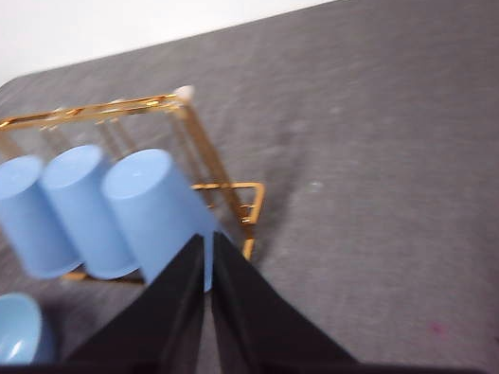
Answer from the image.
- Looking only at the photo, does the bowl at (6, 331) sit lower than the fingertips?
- Yep.
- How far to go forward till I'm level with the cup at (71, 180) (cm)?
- 21.2 cm along the approach axis.
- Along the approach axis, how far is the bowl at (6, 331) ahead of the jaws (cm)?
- That'd be 22.3 cm.
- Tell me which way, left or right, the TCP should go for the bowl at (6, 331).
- Left, as far as I can tell.
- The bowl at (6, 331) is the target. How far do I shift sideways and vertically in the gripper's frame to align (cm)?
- The gripper should go 19.7 cm to the left and 25.1 cm down.
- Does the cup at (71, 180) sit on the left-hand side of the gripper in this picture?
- yep
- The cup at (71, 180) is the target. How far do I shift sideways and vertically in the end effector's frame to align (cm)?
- The in-plane displacement from the gripper axis to the cup at (71, 180) amounts to 11.1 cm to the left and 8.1 cm down.
